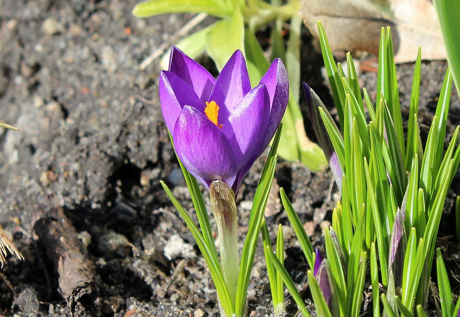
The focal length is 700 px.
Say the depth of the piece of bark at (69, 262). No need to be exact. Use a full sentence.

The distance between the lens and the piece of bark at (69, 262) is 28cm.

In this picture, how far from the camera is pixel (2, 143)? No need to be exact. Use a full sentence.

Relative to the camera, pixel (2, 143) sits at a depth of 39cm.

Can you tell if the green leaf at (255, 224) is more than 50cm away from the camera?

no

